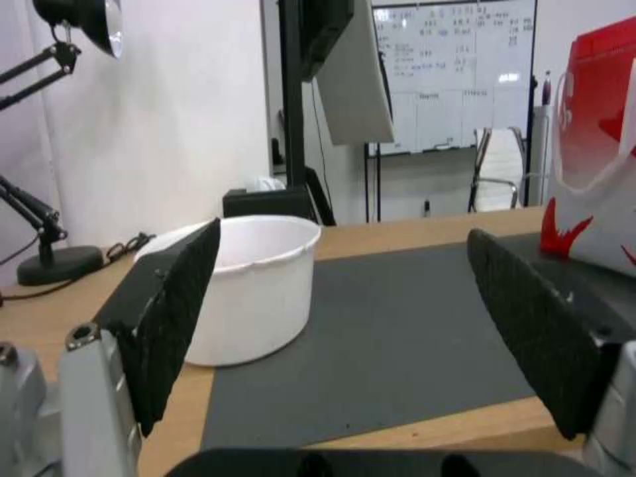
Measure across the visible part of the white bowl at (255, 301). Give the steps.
Real size ≈ 20.3 cm
Edge pixels: (240, 362), (278, 217)
Apparent size = √((278 - 240)² + (362 - 217)²) = 150 px
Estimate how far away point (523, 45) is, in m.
2.906
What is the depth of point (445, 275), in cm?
55.0
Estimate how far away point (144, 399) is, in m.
0.080
